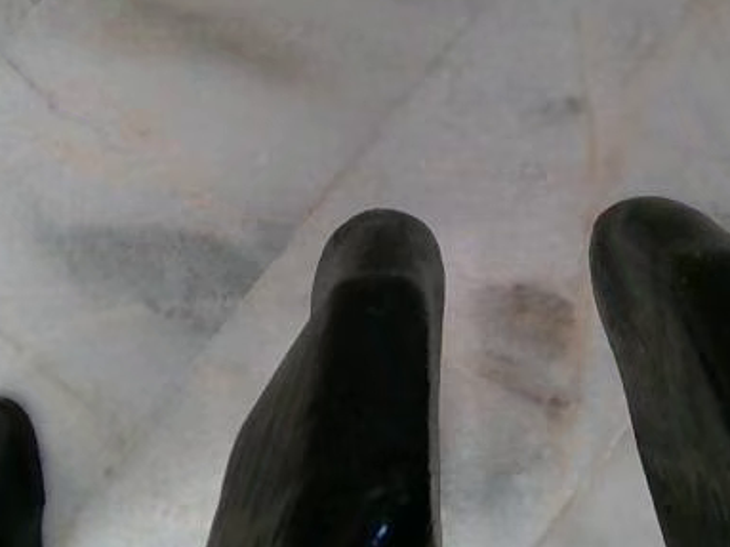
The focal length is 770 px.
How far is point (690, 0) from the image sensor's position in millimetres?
656

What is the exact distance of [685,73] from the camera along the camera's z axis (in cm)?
65.1

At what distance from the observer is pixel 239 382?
2.154 ft

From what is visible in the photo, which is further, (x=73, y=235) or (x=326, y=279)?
(x=73, y=235)

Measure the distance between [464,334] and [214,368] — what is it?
21.1 cm

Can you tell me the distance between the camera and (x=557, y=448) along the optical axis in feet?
2.103

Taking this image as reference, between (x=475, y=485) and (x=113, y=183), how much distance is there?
402mm

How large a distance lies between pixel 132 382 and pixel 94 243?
123mm

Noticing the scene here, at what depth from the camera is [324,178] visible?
0.661 m

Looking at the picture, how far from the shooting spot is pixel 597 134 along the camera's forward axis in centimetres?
65.4

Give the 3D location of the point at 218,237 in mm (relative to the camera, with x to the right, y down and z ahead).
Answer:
(-124, -32, 667)

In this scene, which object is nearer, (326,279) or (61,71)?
(326,279)

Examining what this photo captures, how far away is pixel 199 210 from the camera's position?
67.0cm

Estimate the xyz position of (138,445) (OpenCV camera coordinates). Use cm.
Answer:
(-18.6, 14.0, 65.9)

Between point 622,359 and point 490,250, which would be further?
point 490,250

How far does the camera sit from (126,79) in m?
0.683

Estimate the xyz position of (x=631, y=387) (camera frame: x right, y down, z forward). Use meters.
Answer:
(0.031, 0.013, 0.087)

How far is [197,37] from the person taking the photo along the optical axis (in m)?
0.681

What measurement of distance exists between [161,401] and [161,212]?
0.159 metres

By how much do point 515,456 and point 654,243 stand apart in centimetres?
59.1

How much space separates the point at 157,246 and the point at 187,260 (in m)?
0.029
